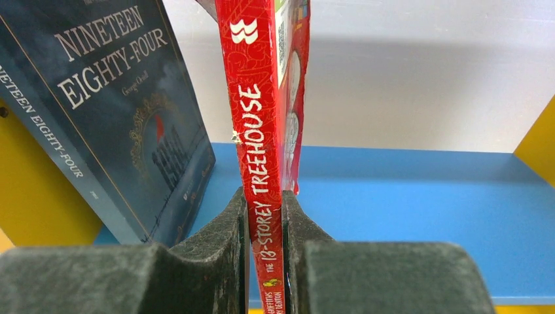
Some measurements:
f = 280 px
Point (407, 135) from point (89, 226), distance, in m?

Approximately 0.45 m

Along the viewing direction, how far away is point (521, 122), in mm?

Approximately 473 mm

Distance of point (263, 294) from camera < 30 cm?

Yes

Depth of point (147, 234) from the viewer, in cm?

Approximately 19 cm

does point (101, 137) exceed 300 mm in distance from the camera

No

